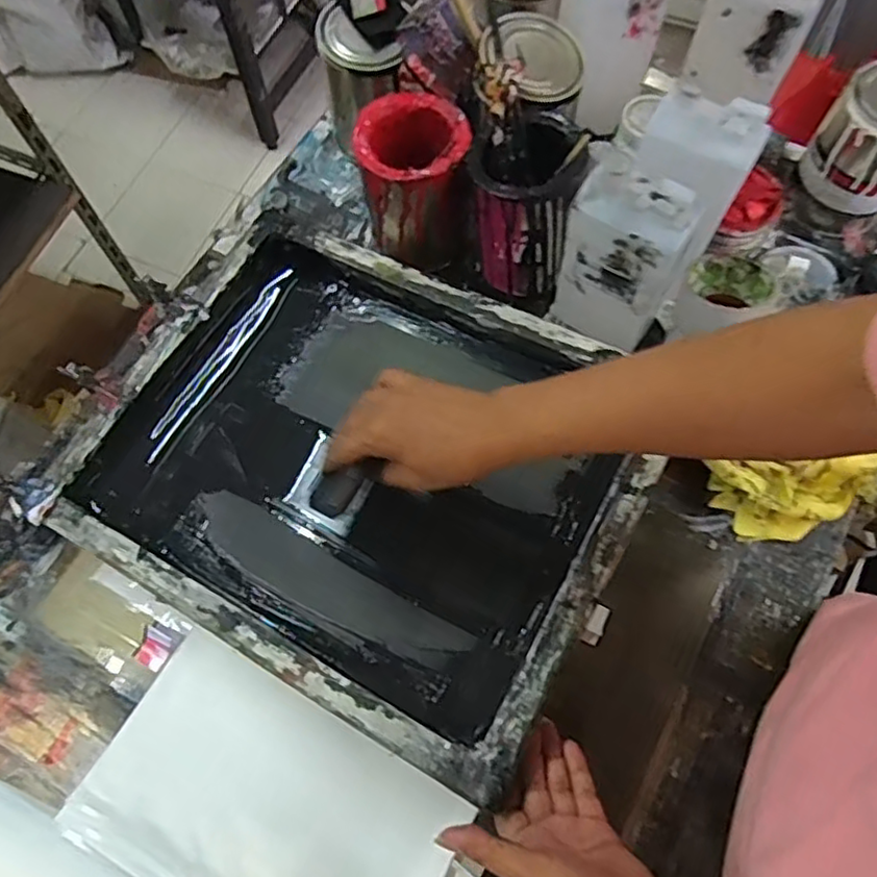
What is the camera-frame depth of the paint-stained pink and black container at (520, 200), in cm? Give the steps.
Edges: (546, 112), (494, 296)
Real size parallel to the image plane ≈ 19.0 cm
Size in pixels = sqrt((546 - 494)^2 + (296 - 112)^2) = 191 px
Focal length ≈ 660 px
Depth = focal length * real size / size in pixels = 660 * 19.0 / 191 = 65.7 cm
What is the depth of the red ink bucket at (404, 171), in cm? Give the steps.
Edges: (418, 92), (419, 270)
Real size parallel to the image plane ≈ 18.2 cm
Size in pixels = sqrt((419 - 418)^2 + (270 - 92)^2) = 178 px
Depth = focal length * real size / size in pixels = 660 * 18.2 / 178 = 67.5 cm
